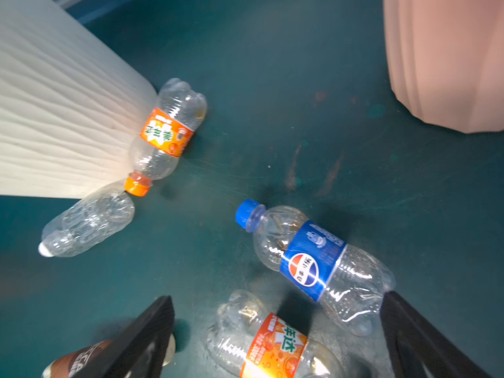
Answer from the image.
1. If you reflected this image in a mirror held along its side edge, would the reflection show the brown plastic bottle at (62, 370) to the right or left of the orange label at (277, 350)?
Right
2. Rotate the picture 90 degrees clockwise. Does the blue cap at (245, 213) end up below or above the brown plastic bottle at (62, 370)?
Below
